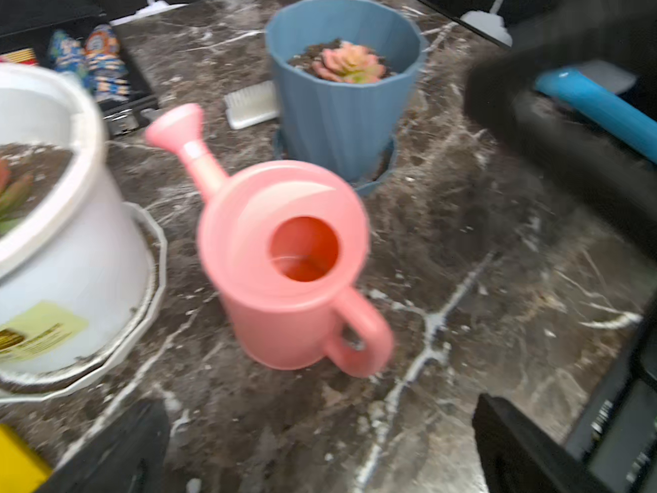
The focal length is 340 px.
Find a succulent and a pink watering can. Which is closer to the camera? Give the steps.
Succulent: at (349, 63), depth ≈ 29.8 cm
Pink watering can: at (283, 225), depth ≈ 18.7 cm
Comparison: 18.7 < 29.8
Closer to the camera: pink watering can
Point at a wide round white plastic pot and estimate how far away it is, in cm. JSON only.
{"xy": [70, 261], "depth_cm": 18.8}
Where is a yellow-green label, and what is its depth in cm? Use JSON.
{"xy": [47, 325], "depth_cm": 20.0}
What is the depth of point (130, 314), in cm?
26.3
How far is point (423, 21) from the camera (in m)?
0.560
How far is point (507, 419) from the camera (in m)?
0.081
